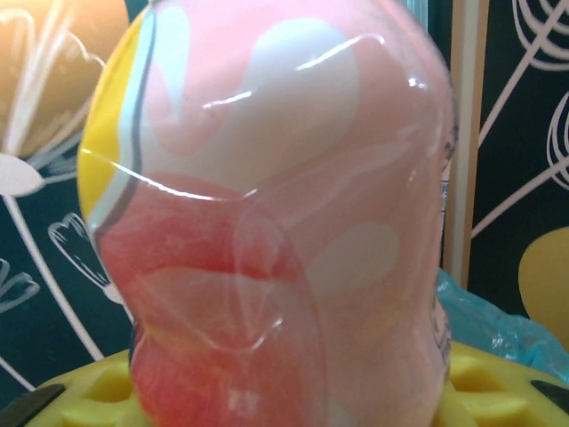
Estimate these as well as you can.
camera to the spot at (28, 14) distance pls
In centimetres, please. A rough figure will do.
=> 30 centimetres
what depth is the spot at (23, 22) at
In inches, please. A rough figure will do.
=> 12 inches
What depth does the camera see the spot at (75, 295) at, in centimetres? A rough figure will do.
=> 39 centimetres
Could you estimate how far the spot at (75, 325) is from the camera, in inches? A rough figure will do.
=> 16 inches
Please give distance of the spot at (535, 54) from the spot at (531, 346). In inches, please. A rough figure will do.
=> 10 inches
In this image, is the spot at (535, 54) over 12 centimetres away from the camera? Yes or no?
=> yes
